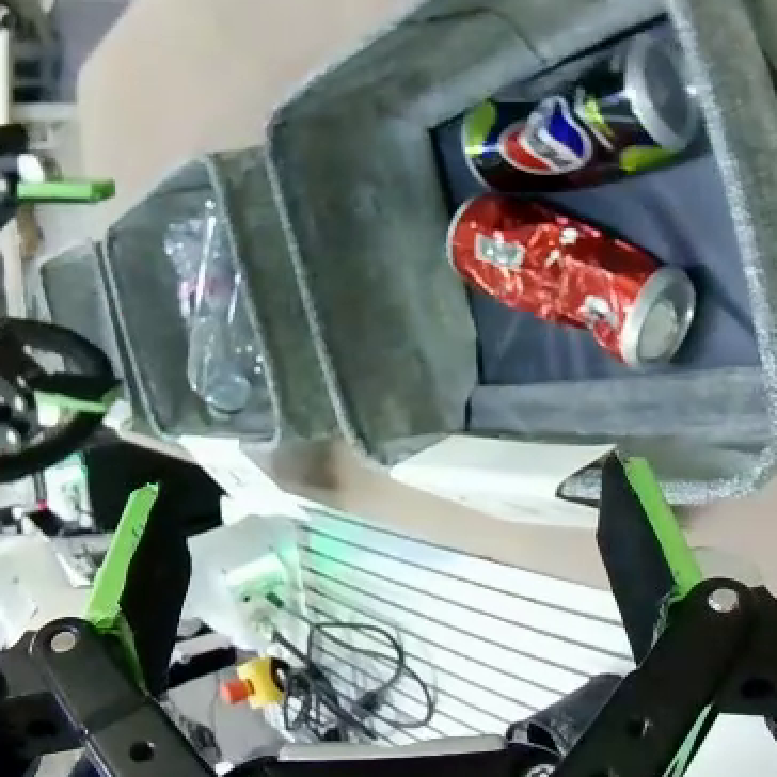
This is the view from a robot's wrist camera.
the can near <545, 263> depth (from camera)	14.4 in
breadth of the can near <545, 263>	2.0 in
